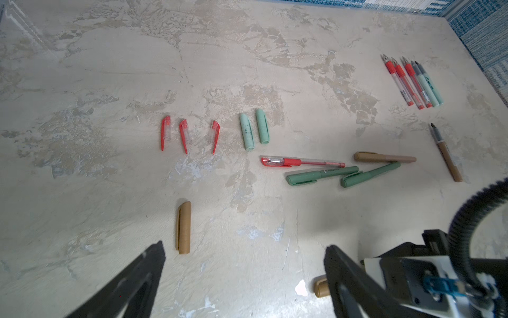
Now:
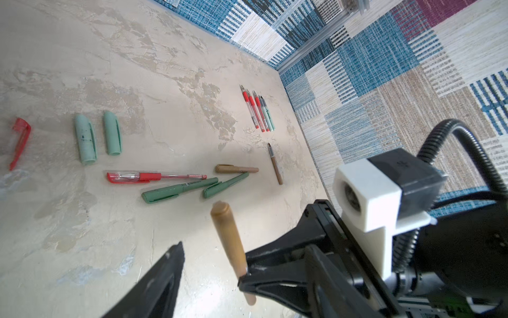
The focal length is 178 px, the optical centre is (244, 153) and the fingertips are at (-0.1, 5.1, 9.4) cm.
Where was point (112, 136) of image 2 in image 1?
[262, 128]
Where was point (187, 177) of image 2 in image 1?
[324, 164]
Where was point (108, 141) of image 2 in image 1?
[260, 132]
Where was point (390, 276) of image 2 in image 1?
out of view
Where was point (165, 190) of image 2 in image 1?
[305, 175]
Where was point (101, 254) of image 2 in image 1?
[262, 220]
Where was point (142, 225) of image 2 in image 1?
[288, 204]
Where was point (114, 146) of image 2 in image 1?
[264, 136]
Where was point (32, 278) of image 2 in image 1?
[227, 225]
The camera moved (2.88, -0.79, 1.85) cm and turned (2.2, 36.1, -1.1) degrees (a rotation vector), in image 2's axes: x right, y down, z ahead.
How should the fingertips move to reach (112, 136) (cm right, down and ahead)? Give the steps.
Match in image 1: (262, 128)
Lens distortion: small
Without the rotation = (262, 128) rotated by (-2.2, -36.1, 1.1) degrees = (141, 131)
Shift in x = 141 − 112 = 29 px
Pixels from centre = 141 − 244 = -103 px
Depth = (focal length × move right − pixels from centre × move ahead) ÷ shift = (178 × 2.88 − (-103) × 1.85) ÷ 29 = (512.64 − (-190.55)) ÷ 29 = 703.19 ÷ 29 = 24.2 cm
Right of the camera = (x − centre x) × depth ÷ focal length = (112 − 244) × 24.2 ÷ 178 = -17.9 cm
Down from the camera = (y − centre y) × depth ÷ focal length = (136 − 153) × 24.2 ÷ 178 = -2.3 cm
From the fingertips = (right, down, depth) − fingertips = (-17.9, -2.3, 24.2) − (-0.1, 5.1, 9.4) = (-17.8, -7.4, 14.8) cm
Between the fingers? no
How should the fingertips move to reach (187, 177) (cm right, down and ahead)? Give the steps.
Match in image 1: (324, 164)
Lens distortion: small
Without the rotation = (324, 164) rotated by (-2.2, -36.1, 1.1) degrees = (206, 170)
Shift in x = 206 − 187 = 19 px
Pixels from centre = 206 − 244 = -38 px
Depth = (focal length × move right − pixels from centre × move ahead) ÷ shift = (178 × 2.88 − (-38) × 1.85) ÷ 19 = (512.64 − (-70.3)) ÷ 19 = 582.94 ÷ 19 = 30.7 cm
Right of the camera ≈ -9.8 cm
Down from the camera ≈ 3.9 cm
From the fingertips = (right, down, depth) − fingertips = (-9.8, 3.9, 30.7) − (-0.1, 5.1, 9.4) = (-9.7, -1.2, 21.3) cm
Between the fingers? no
